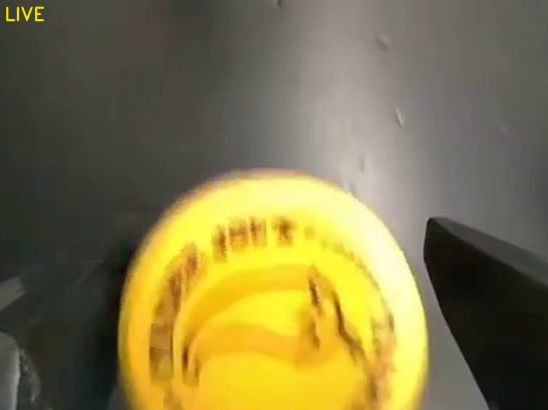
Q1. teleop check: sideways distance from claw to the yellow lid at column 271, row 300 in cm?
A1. 0.6 centimetres left

